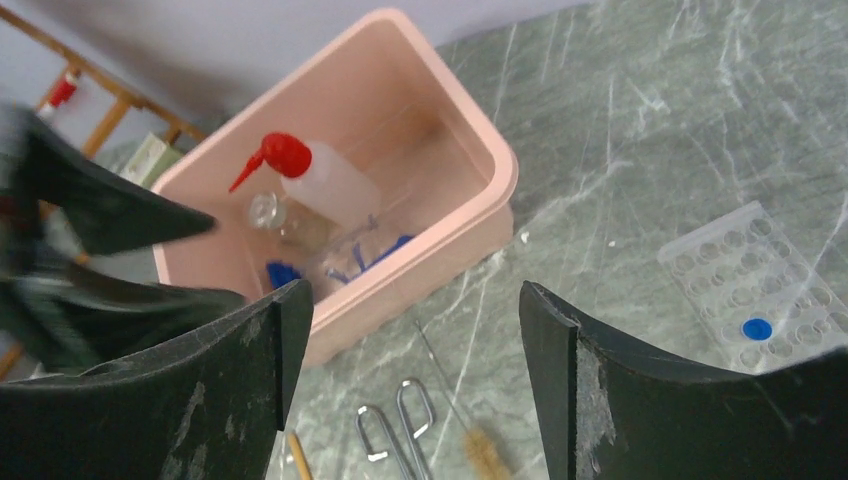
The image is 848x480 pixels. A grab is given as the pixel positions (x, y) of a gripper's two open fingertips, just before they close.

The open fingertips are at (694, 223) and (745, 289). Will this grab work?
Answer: Yes

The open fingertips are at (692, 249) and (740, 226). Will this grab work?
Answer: No

